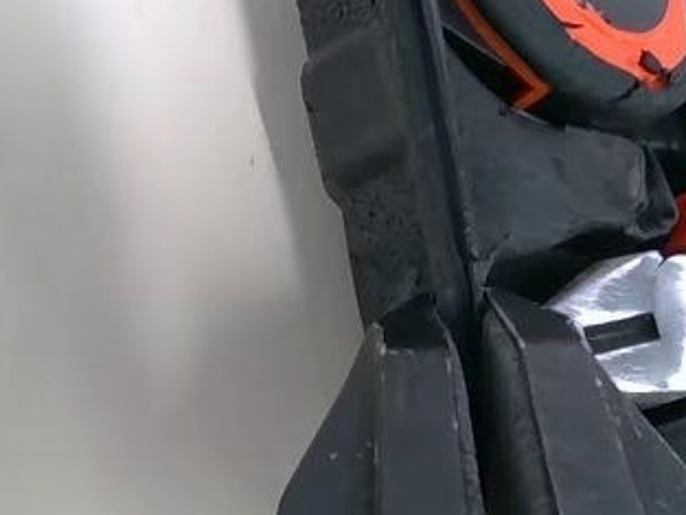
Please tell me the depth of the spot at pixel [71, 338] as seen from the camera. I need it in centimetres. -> 10.6 centimetres
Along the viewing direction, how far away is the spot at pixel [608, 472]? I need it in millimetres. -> 65 millimetres
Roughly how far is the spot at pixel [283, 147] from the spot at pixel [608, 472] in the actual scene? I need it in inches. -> 3.1 inches
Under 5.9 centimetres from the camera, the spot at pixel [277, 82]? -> No
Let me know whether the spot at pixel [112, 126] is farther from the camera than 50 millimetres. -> Yes
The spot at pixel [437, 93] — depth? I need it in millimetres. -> 99 millimetres
